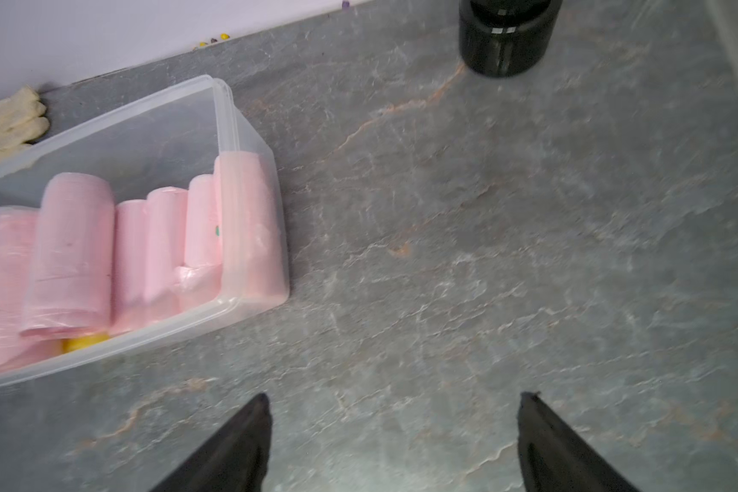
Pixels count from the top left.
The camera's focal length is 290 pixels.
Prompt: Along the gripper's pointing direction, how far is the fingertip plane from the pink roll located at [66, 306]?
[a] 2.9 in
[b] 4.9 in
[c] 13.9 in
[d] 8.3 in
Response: b

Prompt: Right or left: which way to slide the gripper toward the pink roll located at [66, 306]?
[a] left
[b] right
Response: a

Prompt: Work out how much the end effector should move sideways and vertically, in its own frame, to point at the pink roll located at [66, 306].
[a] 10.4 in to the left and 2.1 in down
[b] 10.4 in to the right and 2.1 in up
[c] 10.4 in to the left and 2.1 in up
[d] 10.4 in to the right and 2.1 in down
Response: a

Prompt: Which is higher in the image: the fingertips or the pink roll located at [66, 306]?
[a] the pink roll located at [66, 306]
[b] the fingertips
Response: a

